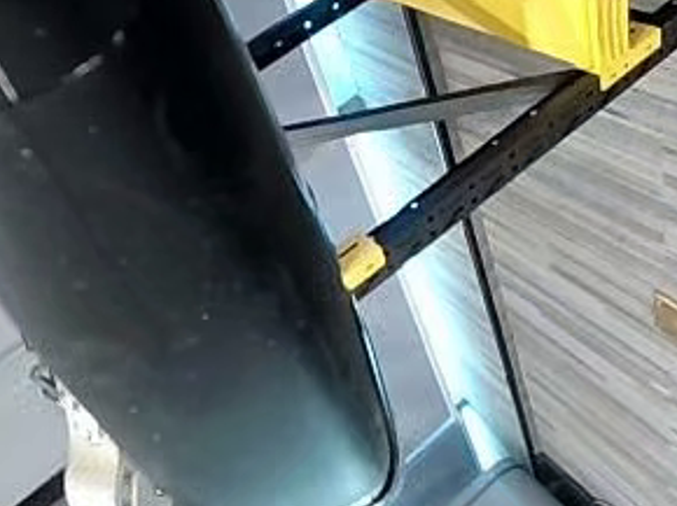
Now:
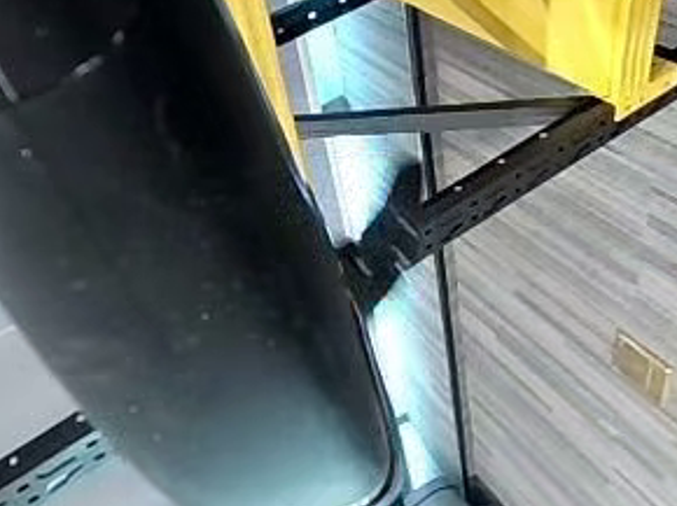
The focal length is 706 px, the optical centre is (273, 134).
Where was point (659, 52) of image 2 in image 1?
[638, 18]
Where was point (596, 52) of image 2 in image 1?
[573, 27]
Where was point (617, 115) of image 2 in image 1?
[603, 84]
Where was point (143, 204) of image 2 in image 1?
on the gripper
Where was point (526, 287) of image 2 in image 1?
[560, 260]
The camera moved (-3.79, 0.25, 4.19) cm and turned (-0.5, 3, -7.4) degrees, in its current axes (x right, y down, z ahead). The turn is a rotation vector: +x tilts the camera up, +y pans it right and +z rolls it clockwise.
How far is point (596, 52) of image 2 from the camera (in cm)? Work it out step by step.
Match in image 1: (573, 27)
Lens distortion: small
With the camera's turn undone = (573, 27) rotated by (0.5, -3, 7.4) degrees = (542, 59)
Disparity in x = 542 - 596 = -54 px
Pixels from centre = 542 - 273 = 269 px
Depth = (focal length · move right - pixels from centre · move ahead) / disparity = (706 · (-3.79) - 269 · 4.19) / (-54) = (-2675.74 - 1127.11) / (-54) = -3802.85 / (-54) = 70.4 cm
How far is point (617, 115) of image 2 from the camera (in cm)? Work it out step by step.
Match in image 1: (603, 84)
Lens distortion: small
With the camera's turn undone = (603, 84) rotated by (0.5, -3, 7.4) degrees = (563, 119)
Disparity in x = 563 - 617 = -54 px
Pixels from centre = 563 - 273 = 290 px
Depth = (focal length · move right - pixels from centre · move ahead) / disparity = (706 · (-3.79) - 290 · 4.19) / (-54) = (-2675.74 - 1215.1) / (-54) = -3890.84 / (-54) = 72.1 cm
